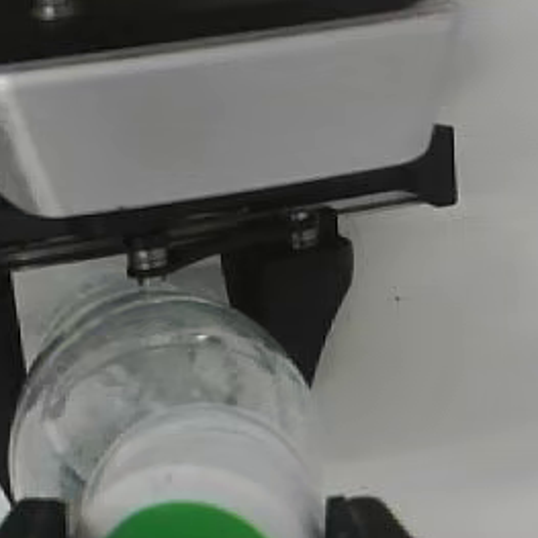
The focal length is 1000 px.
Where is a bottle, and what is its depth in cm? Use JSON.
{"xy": [144, 354], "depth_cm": 16.5}
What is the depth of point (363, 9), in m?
0.13
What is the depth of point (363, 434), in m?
0.29
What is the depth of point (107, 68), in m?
0.13
